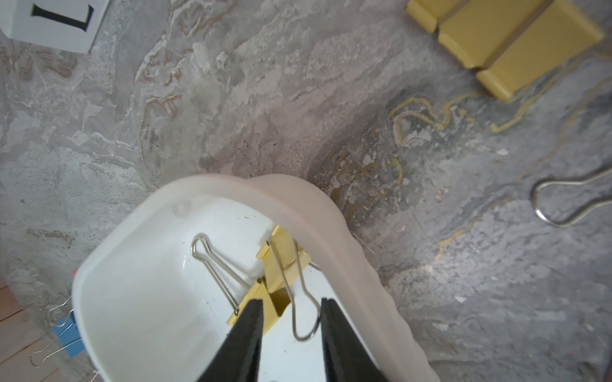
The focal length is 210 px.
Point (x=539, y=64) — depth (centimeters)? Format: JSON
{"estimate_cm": 7.1}
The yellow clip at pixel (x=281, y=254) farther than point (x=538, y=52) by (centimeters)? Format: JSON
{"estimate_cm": 6.6}
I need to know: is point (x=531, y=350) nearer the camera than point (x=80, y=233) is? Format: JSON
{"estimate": true}
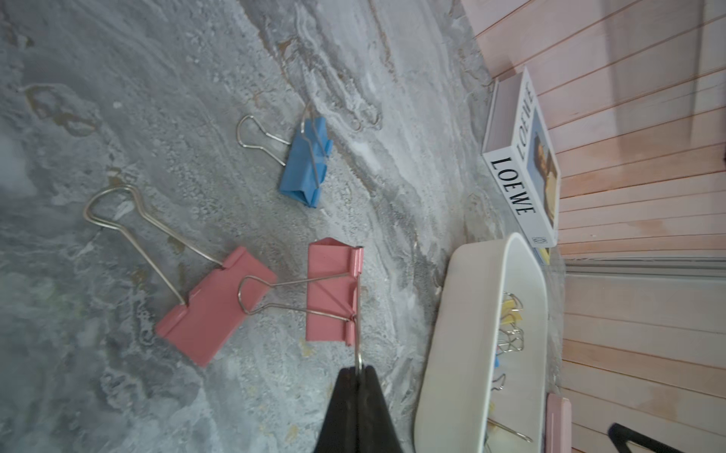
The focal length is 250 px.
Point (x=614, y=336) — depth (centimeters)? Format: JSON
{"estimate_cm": 64.0}
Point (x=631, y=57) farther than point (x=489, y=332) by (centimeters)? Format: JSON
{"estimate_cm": 16.2}
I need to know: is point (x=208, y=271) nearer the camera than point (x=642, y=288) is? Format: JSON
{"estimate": true}
